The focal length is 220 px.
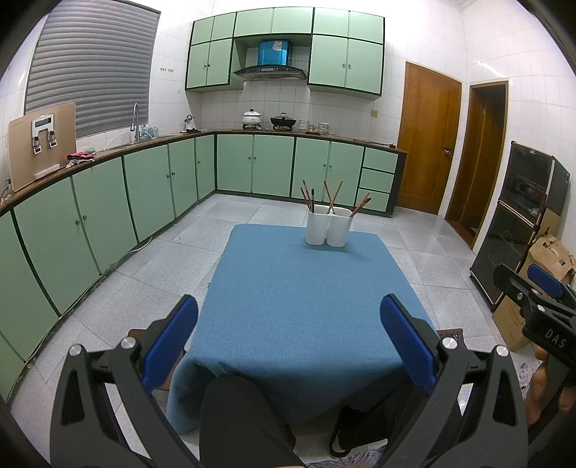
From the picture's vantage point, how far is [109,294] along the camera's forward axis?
3.395 feet

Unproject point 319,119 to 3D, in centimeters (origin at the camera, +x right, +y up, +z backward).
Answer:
(38.7, 149.5, -253.4)

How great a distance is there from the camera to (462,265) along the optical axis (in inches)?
64.26

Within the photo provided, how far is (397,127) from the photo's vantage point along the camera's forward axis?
236.3 cm

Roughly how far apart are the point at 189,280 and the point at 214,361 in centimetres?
102.6

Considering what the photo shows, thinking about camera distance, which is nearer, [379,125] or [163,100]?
[163,100]

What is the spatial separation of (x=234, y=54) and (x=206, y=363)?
2953mm

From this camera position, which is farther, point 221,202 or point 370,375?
point 221,202

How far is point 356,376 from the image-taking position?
0.38 meters

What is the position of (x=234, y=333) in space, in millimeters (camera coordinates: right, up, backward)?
(-118, -211, -438)

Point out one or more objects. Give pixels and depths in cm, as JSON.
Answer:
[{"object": "blue-clothed table", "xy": [302, 299], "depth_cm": 54.9}, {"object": "floor", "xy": [151, 263], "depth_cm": 137.7}]

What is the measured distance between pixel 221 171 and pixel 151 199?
1.17m

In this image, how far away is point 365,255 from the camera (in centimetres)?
75.2

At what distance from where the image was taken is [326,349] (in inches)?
16.49

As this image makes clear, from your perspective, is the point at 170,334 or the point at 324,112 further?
the point at 324,112

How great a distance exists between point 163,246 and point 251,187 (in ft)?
4.37

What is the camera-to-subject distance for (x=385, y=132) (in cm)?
243.3

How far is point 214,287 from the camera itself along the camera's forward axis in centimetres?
56.0
